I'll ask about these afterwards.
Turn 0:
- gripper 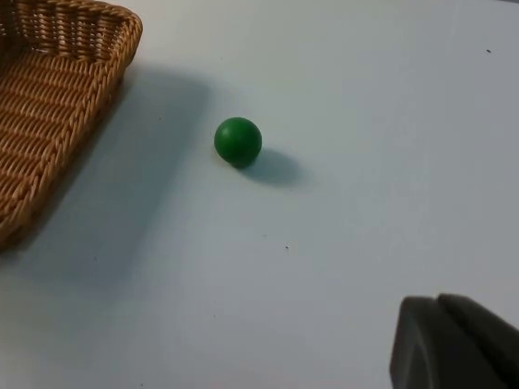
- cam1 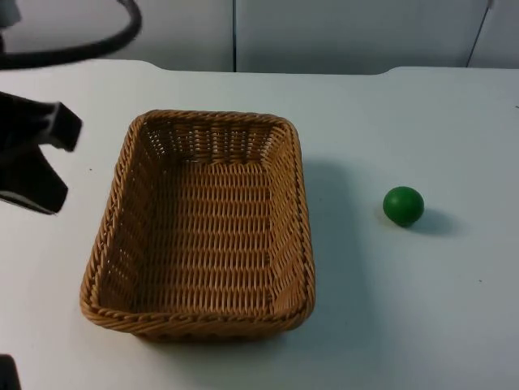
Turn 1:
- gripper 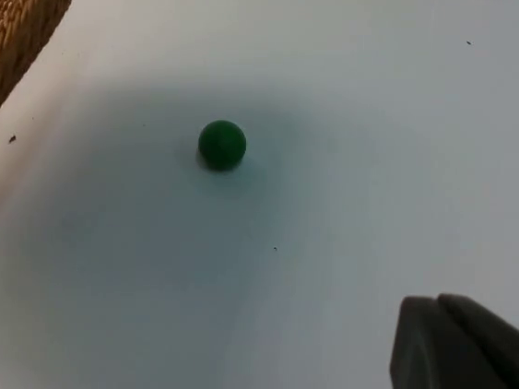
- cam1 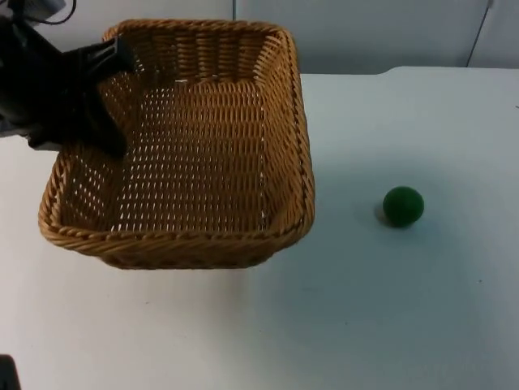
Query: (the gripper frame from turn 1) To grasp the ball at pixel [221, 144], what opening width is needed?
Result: roughly 4.3 centimetres
